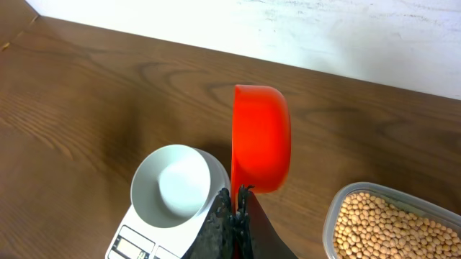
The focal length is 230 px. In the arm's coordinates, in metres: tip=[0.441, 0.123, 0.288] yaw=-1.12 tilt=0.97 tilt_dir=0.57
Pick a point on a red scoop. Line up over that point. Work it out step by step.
Red scoop: at (261, 137)
Going straight down, the gripper lands at: (261, 252)
Gap right in the picture ≈ 0.016 m
Gap up in the picture ≈ 0.030 m
Picture right, in the arm's axes = (cos(yaw), sin(yaw)) = (cos(-1.12), sin(-1.12)) = (0.436, -0.900)
Picture up, in the arm's axes = (-sin(yaw), cos(yaw)) = (0.900, 0.436)
Move = gap right × picture right + gap up × picture up = 0.016 × (0.436, -0.900) + 0.030 × (0.900, 0.436) = (0.034, -0.001) m
Target = tip + move = (0.441, 0.123) + (0.034, -0.001) = (0.475, 0.122) m
Length of the move = √(0.034² + (-0.001)²) = 0.034 m
Lined up before the move (within 0.02 m)? 0.034 ≥ 0.02, so no
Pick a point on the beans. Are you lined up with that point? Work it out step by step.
Beans: at (393, 226)
Going straight down, the gripper lands at: (261, 252)
Gap right in the picture ≈ 0.165 m
Gap up in the picture ≈ 0.024 m
Picture right, in the arm's axes = (cos(yaw), sin(yaw)) = (cos(-1.12), sin(-1.12)) = (0.436, -0.900)
Picture up, in the arm's axes = (-sin(yaw), cos(yaw)) = (0.900, 0.436)
Move = gap right × picture right + gap up × picture up = 0.165 × (0.436, -0.900) + 0.024 × (0.900, 0.436) = (0.094, -0.138) m
Target = tip + move = (0.441, 0.123) + (0.094, -0.138) = (0.535, -0.015) m
Length of the move = √(0.094² + (-0.138)²) = 0.167 m
Lined up (within 0.02 m)? 0.167 ≥ 0.02, so no
